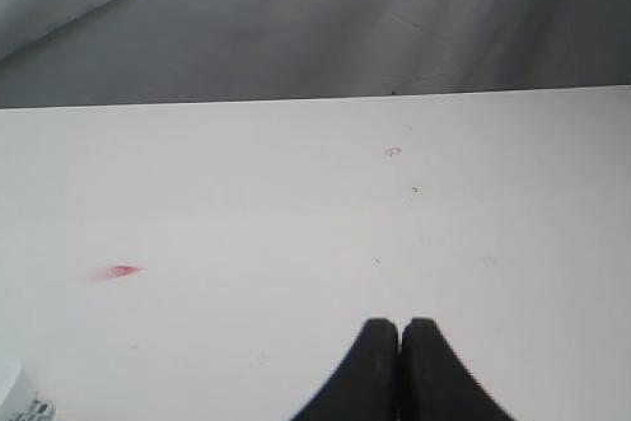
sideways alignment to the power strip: 18.2cm to the left
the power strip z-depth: 30.2cm
